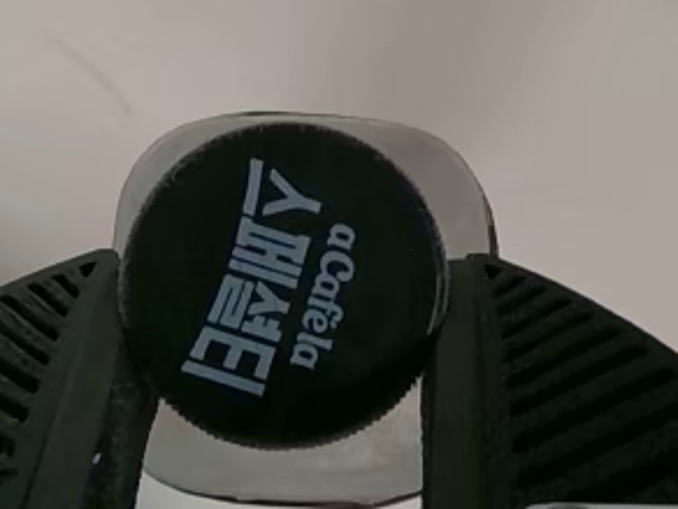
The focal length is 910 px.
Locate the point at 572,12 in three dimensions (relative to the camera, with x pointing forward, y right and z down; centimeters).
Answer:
(41.0, 10.8, -11.2)

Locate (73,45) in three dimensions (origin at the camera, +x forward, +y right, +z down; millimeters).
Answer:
(422, -125, -99)

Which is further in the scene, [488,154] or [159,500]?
[488,154]

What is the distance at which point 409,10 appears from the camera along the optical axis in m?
0.41

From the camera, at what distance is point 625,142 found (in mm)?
394

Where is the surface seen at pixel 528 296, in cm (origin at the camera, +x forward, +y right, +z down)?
(11.4, 2.4, 0.5)

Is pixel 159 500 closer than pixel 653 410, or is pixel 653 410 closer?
pixel 653 410

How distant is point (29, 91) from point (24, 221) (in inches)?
2.47

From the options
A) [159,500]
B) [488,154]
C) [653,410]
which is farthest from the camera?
[488,154]

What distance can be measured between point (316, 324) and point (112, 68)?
0.34 m

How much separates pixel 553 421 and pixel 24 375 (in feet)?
0.18

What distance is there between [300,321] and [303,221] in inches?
0.46

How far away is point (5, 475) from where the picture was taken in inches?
3.34

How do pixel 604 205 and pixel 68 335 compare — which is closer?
pixel 68 335

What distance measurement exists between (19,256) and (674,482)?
1.182ft

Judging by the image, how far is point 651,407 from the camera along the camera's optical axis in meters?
0.09

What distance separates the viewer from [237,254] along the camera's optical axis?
0.11 meters

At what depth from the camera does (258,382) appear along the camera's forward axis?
107mm

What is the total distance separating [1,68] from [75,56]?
0.117 ft

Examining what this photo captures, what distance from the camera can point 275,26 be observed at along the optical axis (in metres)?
0.42

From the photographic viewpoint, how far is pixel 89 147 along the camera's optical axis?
410 millimetres

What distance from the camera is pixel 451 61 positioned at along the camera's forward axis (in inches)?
16.07

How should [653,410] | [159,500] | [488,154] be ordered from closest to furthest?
[653,410] → [159,500] → [488,154]
